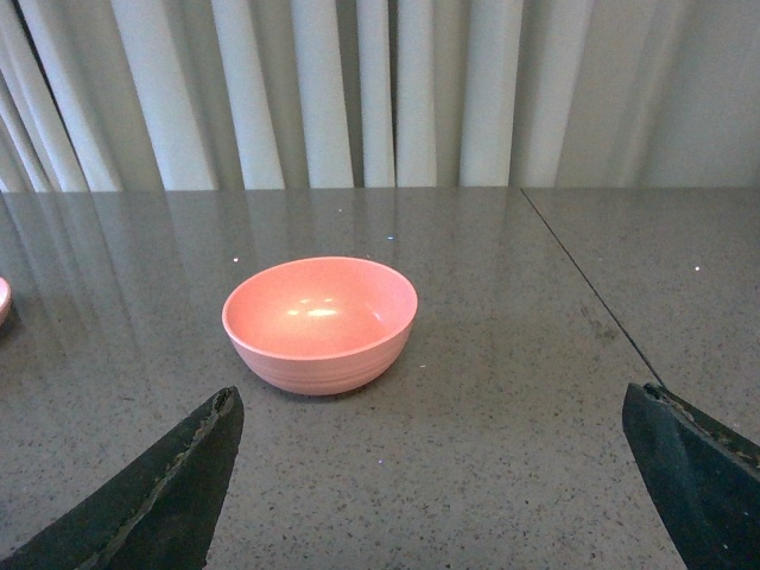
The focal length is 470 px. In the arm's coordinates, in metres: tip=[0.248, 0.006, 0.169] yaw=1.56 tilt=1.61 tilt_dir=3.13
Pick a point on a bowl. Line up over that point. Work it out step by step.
Bowl: pixel (321, 369)
Going straight down, the gripper lands: below the image
Gap right in the image ≈ -0.048 m
Gap up in the image ≈ 0.150 m
Image right, in the arm's axes = (cos(yaw), sin(yaw)) = (cos(1.56), sin(1.56)) = (0.011, 1.000)
Image up, in the arm's axes = (-sin(yaw), cos(yaw)) = (-1.000, 0.011)
Move = gap right × image right + gap up × image up = -0.048 × (0.011, 1.000) + 0.150 × (-1.000, 0.011) = (-0.151, -0.046) m
New position = tip + move = (0.248, 0.006) + (-0.151, -0.046) = (0.097, -0.040) m
Length of the move = √((-0.151)² + (-0.046)²) = 0.158 m
Lined up before moving (within 0.02 m)? 0.158 ≥ 0.02, so no
